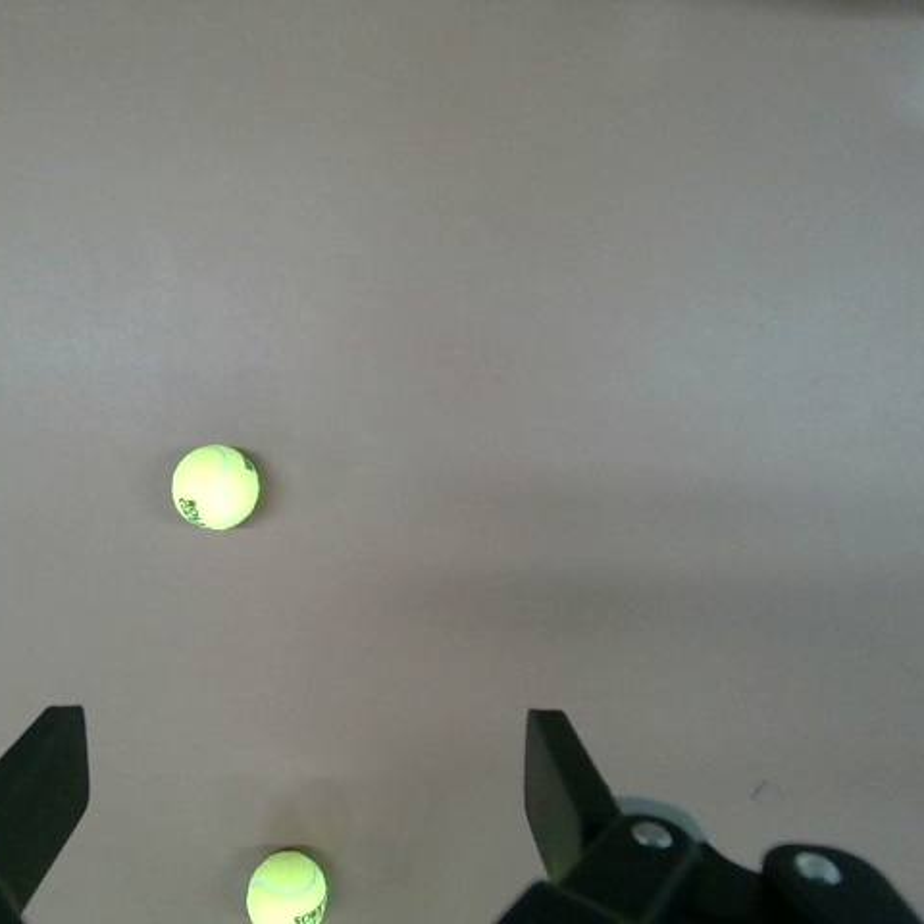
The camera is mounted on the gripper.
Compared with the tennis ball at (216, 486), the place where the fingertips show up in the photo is lower.
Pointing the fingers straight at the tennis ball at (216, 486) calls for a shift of 95 mm left and 14 mm up.
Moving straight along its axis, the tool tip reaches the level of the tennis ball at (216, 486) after 412 mm.
